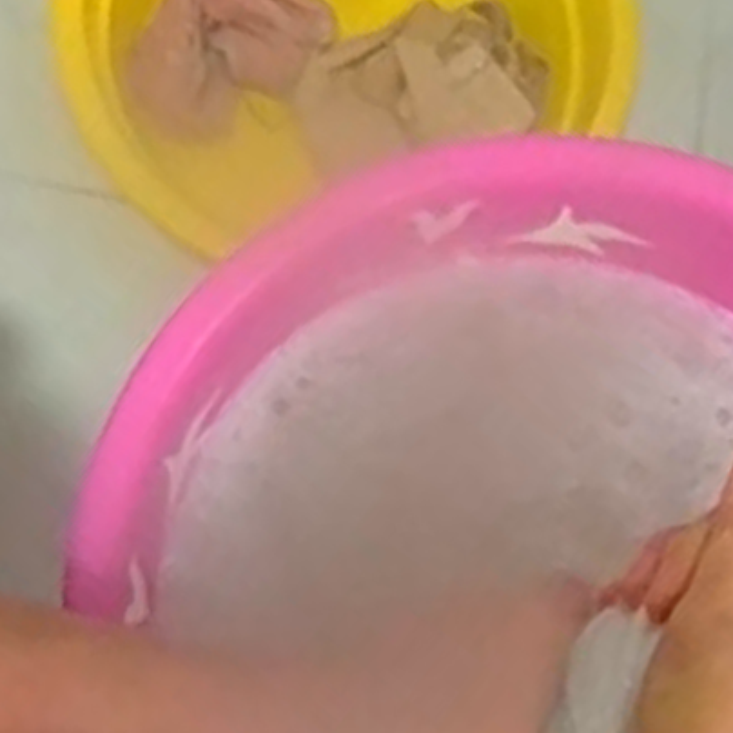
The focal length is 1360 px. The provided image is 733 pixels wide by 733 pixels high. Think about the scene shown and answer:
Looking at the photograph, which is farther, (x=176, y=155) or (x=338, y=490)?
(x=176, y=155)

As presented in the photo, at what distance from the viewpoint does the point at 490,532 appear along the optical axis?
1.794 feet

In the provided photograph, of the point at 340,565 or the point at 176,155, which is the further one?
the point at 176,155

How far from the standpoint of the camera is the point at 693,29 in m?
0.990

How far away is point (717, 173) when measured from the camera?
21.85 inches

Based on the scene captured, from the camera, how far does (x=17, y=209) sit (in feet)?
2.822

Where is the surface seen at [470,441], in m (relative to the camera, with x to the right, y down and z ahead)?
(0.042, 0.030, 0.563)

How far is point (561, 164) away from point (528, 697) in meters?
0.240

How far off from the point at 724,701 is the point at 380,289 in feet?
0.854

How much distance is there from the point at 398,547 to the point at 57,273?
40.0 centimetres

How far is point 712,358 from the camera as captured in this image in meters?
0.586

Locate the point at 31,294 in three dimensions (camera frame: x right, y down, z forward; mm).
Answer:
(-215, -46, 858)

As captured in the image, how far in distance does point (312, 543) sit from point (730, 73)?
595 mm

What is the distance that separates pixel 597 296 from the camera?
59.1cm

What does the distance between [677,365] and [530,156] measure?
0.112 m

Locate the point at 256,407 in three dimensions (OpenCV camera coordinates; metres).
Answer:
(-0.045, 0.016, 0.556)

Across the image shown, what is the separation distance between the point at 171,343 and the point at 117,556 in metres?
0.080

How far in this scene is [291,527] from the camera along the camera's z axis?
1.786 ft

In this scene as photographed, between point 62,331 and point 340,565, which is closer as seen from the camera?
point 340,565

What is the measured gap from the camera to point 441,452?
0.561m

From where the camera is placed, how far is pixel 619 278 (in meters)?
0.594
